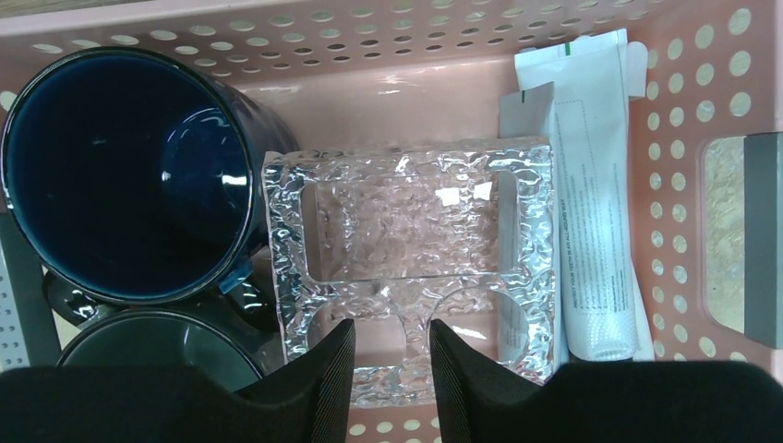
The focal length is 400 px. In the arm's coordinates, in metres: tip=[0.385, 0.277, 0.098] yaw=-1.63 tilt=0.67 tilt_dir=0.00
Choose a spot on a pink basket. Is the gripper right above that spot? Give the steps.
Pink basket: pixel (379, 73)
Where the gripper would land: (392, 325)
Gap right in the picture ~ -0.011 m
Gap up in the picture ~ 0.113 m
Picture right, in the arm's axes = (cos(yaw), sin(yaw)) = (cos(-1.63), sin(-1.63)) = (-0.059, -0.998)
Picture up, in the arm's axes = (-sin(yaw), cos(yaw)) = (0.998, -0.059)
Move = gap right * picture right + gap up * picture up = -0.011 * (-0.059, -0.998) + 0.113 * (0.998, -0.059) = (0.113, 0.004) m
New position = tip + move = (0.385, 0.277) + (0.113, 0.004) = (0.498, 0.281) m
Distance to move = sqrt(0.113**2 + 0.004**2) = 0.113 m
Lined up (within 0.02 m)? 0.113 >= 0.02, so no
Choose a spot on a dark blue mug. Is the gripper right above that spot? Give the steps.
Dark blue mug: pixel (137, 140)
Where the gripper would land: (392, 325)
Gap right in the picture ~ -0.122 m
Gap up in the picture ~ 0.074 m
Picture right, in the arm's axes = (cos(yaw), sin(yaw)) = (cos(-1.63), sin(-1.63)) = (-0.059, -0.998)
Picture up, in the arm's axes = (-sin(yaw), cos(yaw)) = (0.998, -0.059)
Move = gap right * picture right + gap up * picture up = -0.122 * (-0.059, -0.998) + 0.074 * (0.998, -0.059) = (0.081, 0.117) m
New position = tip + move = (0.385, 0.277) + (0.081, 0.117) = (0.466, 0.394) m
Distance to move = sqrt(0.081**2 + 0.117**2) = 0.142 m
Lined up (within 0.02 m)? 0.142 >= 0.02, so no
